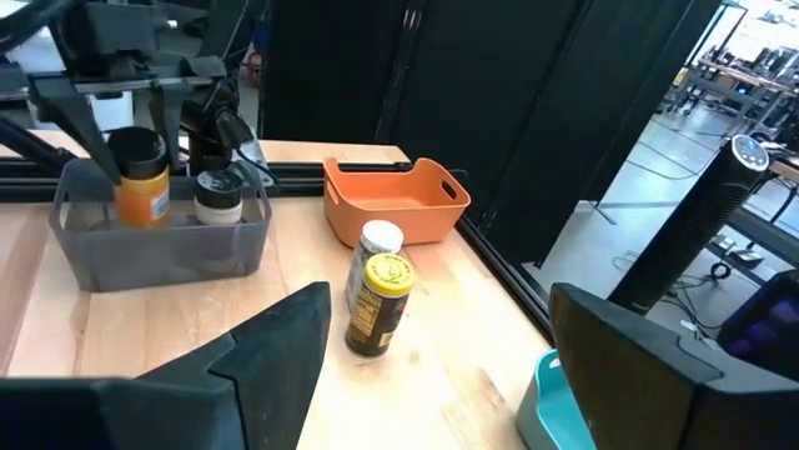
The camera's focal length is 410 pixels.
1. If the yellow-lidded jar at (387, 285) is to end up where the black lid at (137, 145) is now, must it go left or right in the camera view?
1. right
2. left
2
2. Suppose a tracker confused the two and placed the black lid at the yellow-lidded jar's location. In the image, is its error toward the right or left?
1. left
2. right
2
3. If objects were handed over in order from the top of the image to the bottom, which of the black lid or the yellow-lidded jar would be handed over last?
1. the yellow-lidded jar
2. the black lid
1
